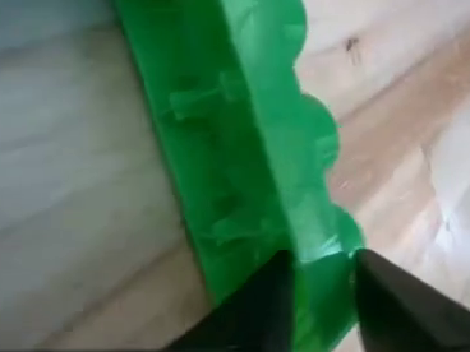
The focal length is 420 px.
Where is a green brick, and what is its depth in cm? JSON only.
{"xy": [318, 288], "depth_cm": 9.5}
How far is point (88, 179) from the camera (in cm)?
8.9
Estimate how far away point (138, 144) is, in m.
0.097
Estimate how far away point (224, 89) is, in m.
0.089
